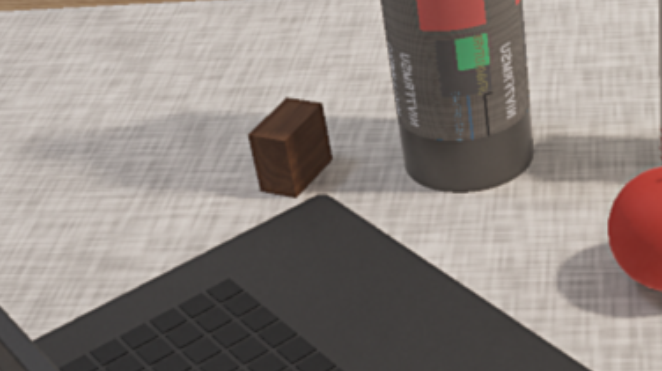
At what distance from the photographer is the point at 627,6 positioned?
1030 millimetres

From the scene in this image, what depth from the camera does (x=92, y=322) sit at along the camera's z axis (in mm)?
772

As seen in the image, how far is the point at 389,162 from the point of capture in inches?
35.05

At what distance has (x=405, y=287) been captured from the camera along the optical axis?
0.753 meters

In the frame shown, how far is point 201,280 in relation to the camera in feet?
2.593

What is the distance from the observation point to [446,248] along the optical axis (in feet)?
2.620

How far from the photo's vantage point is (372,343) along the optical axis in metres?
0.716

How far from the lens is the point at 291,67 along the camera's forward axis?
102.6 cm
